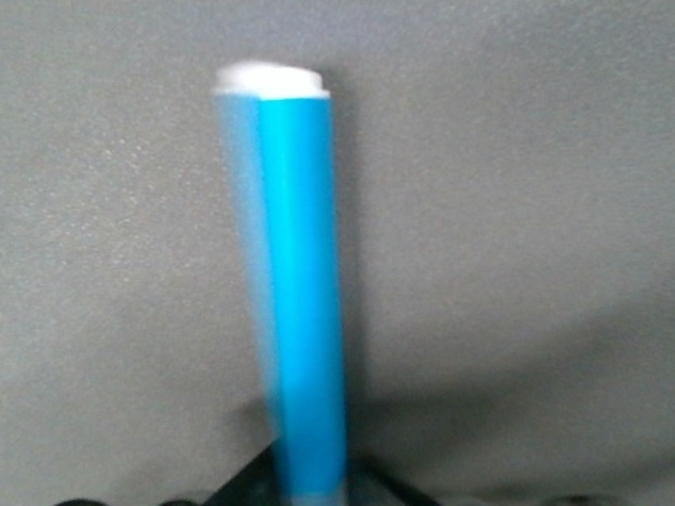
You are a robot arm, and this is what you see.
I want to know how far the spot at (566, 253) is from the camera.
12.8 cm

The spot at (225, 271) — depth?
14.4 cm

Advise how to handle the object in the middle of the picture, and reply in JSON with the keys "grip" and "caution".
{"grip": "close gently around the middle of its body", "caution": "avoid squeezing hard, as it is smooth and could slip or roll"}

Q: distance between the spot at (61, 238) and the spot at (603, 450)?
15.0 cm

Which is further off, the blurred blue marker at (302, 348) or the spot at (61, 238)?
the spot at (61, 238)

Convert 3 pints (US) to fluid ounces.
48 US fluid ounces

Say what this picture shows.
A motion-blurred blue cylinder with a white end, probably a marker, is seen against a plain grey surface with dark gripper parts at the bottom edge.

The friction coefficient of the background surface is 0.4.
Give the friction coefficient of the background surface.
The background surface has a friction coefficient of 0.4.

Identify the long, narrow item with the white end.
It looks like a marker.

